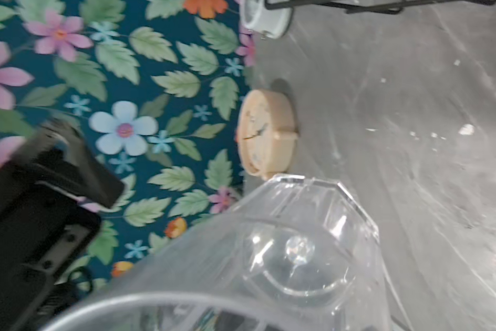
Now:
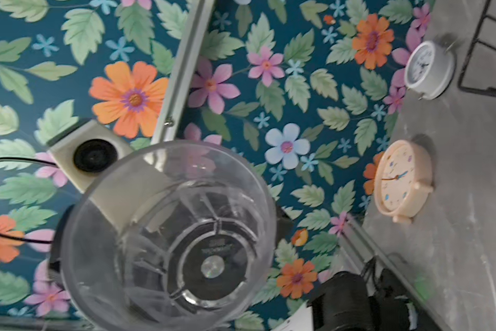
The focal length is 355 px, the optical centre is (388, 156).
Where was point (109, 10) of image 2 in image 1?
out of view
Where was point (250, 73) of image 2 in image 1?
[39, 49]
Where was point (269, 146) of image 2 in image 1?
[100, 134]
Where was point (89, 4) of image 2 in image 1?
out of view
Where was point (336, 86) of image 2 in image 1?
[169, 45]
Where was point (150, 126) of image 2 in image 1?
out of view
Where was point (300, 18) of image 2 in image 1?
out of view
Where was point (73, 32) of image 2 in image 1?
out of view
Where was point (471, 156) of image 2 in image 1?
[324, 88]
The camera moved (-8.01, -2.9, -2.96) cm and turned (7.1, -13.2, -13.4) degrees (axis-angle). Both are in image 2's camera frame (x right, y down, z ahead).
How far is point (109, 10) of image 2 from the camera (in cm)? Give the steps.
Match in image 1: out of view, so can't triangulate
Depth by eye ≈ 55.9 cm
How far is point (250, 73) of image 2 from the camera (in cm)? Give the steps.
Match in image 1: (39, 49)
Lens distortion: small, but non-square pixels can throw off triangulation
Depth by eye ≈ 66.6 cm
